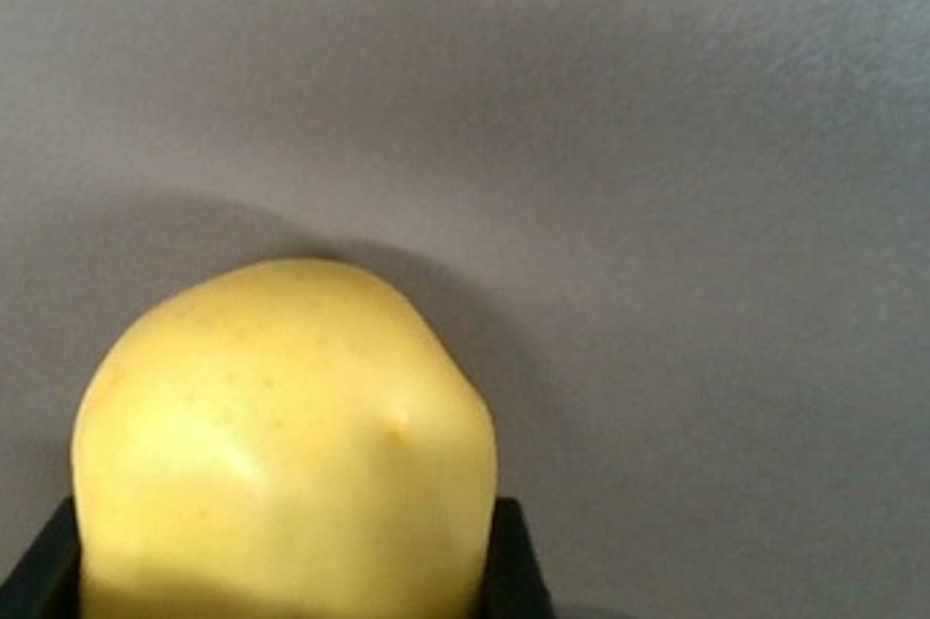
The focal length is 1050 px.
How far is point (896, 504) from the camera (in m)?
0.158
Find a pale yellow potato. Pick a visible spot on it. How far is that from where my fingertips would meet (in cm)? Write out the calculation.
Where the fingertips would meet: pixel (288, 596), depth ≈ 16.4 cm
Pale yellow potato: pixel (282, 447), depth ≈ 12.7 cm
Forward = object depth - fingertip depth = 12.7 - 16.4 = -3.7 cm
Right of the fingertips ≈ 0.2 cm
Down from the fingertips ≈ -3.2 cm
Distance = √(forward² + right² + down²) = √((-3.7)² + 0.2² + (-3.2)²) = 4.9 cm
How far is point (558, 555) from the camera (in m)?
0.165
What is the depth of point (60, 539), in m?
0.142
